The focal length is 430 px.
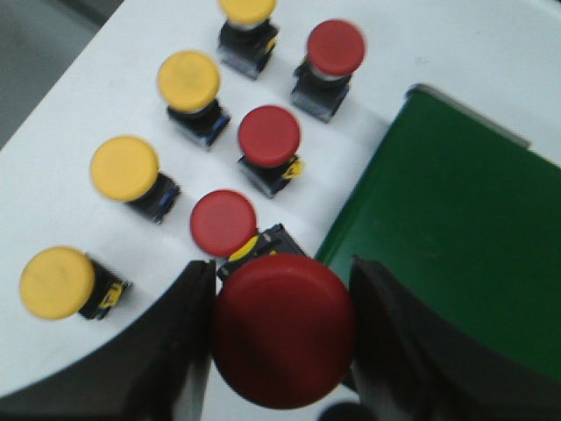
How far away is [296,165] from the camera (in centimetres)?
29.1

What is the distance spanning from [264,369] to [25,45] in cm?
129.5

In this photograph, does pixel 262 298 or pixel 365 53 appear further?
pixel 365 53

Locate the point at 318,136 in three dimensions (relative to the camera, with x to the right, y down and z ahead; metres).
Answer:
(0.029, -0.043, 0.337)

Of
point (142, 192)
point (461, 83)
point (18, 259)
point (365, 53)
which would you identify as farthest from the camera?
point (461, 83)

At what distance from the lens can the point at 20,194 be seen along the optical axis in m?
0.313

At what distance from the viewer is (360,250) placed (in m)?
0.249

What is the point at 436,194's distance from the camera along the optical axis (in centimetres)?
25.9

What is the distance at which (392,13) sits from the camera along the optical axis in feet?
1.203

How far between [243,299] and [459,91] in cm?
31.0

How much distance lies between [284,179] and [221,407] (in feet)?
0.520

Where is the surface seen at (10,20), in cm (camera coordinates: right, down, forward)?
(-71.9, -45.2, 114.7)

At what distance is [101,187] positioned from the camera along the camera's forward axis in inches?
9.60

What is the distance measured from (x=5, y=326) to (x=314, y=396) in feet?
0.898

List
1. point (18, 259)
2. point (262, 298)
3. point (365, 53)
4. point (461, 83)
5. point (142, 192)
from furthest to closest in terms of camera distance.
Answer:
point (461, 83), point (18, 259), point (365, 53), point (142, 192), point (262, 298)

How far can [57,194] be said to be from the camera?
31.5cm

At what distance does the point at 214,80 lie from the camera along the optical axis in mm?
261

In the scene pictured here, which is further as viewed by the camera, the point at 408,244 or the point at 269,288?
the point at 408,244

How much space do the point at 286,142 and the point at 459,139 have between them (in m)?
0.108

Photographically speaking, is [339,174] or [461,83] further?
[461,83]

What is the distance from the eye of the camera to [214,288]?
122 millimetres

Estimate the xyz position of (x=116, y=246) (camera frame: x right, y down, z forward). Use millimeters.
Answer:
(-118, 40, 309)

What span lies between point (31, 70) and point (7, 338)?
40.65 inches
